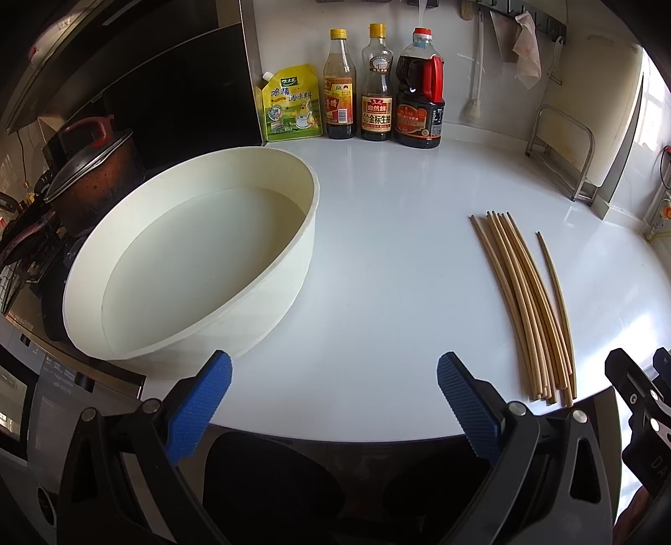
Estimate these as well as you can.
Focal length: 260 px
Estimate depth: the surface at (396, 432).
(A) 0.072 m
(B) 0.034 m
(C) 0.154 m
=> C
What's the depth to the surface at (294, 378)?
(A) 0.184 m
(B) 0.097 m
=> A
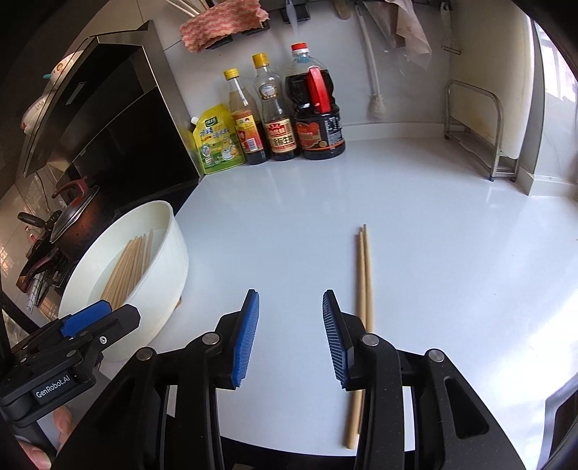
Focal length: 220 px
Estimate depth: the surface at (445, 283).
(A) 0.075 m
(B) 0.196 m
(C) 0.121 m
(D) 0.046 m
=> B
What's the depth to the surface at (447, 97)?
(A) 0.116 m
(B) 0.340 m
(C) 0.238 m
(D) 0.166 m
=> B
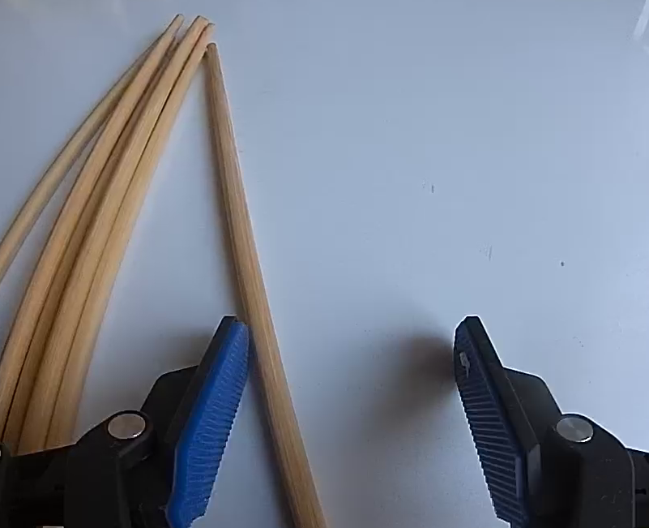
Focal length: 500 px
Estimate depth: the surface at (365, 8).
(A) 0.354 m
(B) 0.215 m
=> B
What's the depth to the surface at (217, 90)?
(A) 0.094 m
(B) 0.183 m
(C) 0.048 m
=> B
